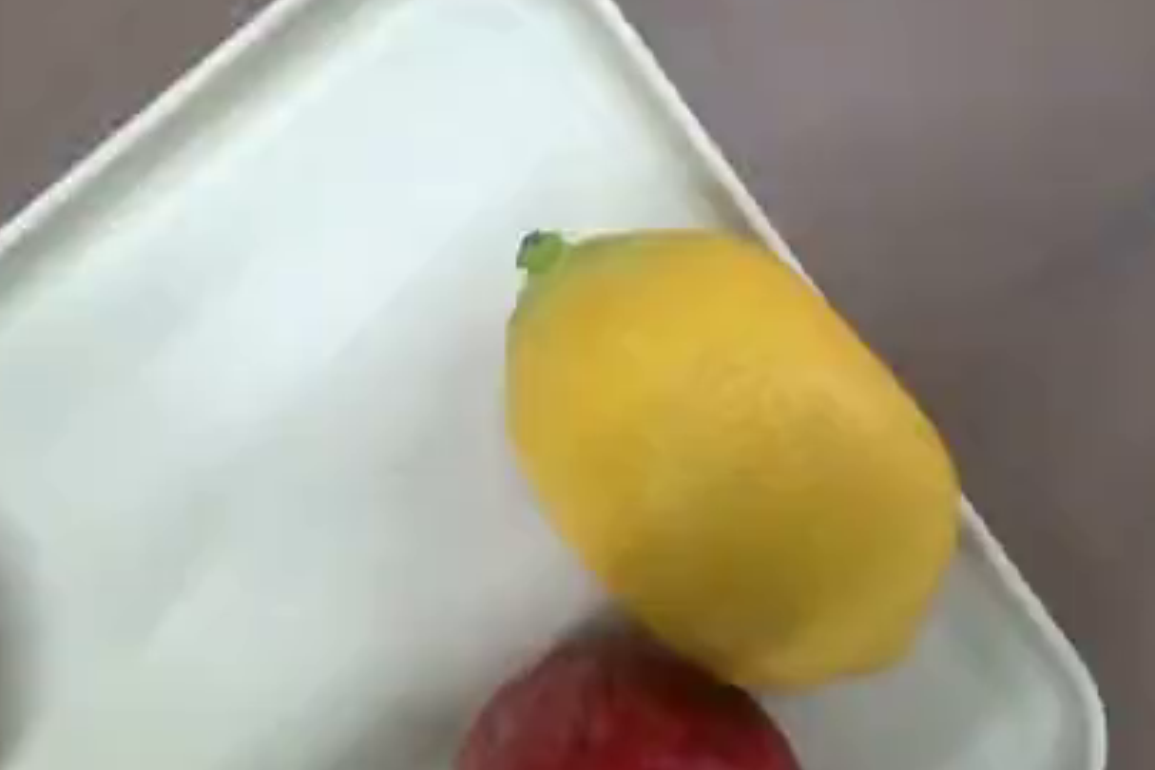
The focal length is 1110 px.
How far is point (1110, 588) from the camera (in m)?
0.229
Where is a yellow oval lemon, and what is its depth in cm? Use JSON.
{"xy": [728, 457], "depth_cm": 16.1}
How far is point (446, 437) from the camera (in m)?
0.218
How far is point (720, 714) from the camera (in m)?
0.186
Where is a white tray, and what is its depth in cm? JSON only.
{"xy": [178, 457], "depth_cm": 21.6}
